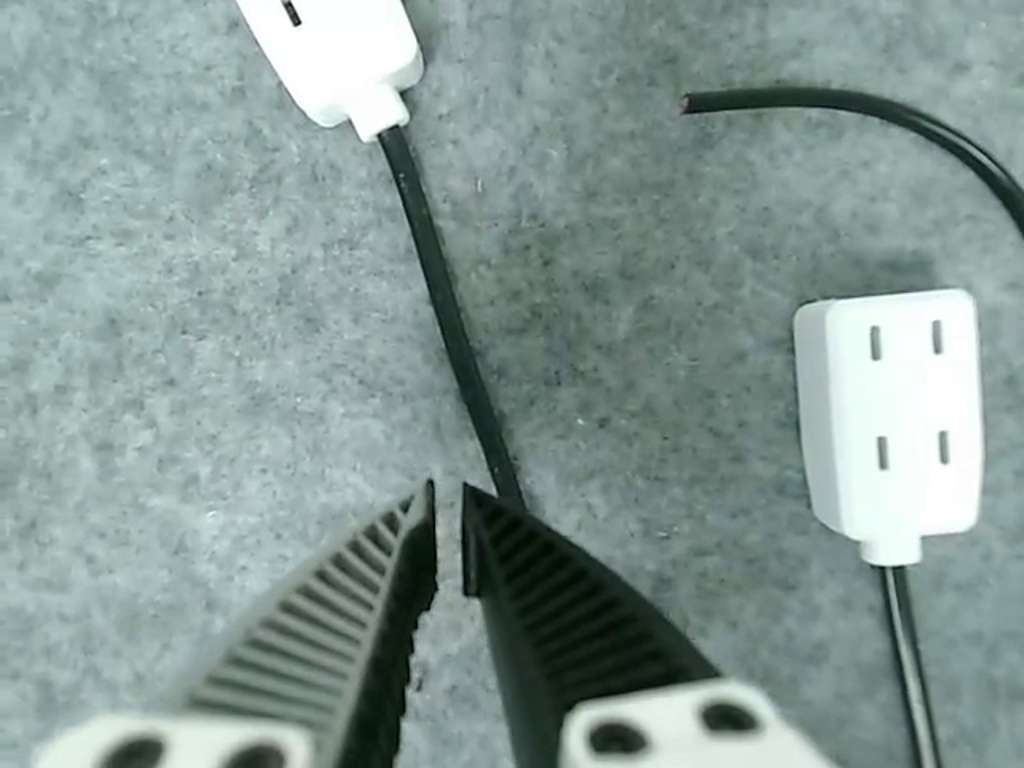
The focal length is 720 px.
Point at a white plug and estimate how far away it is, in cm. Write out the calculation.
Pixel: (887, 364)
Edge pixels: (884, 297), (901, 563)
Span in pixels = √((901 - 884)² + (563 - 297)²) = 267 px
True span ≈ 5.5 cm
Distance from the camera = focal length × true span / span in pixels = 720 × 5.5 / 267 = 14.8 cm
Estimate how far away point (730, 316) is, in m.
0.16
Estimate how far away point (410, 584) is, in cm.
10.7
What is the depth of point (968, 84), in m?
0.15
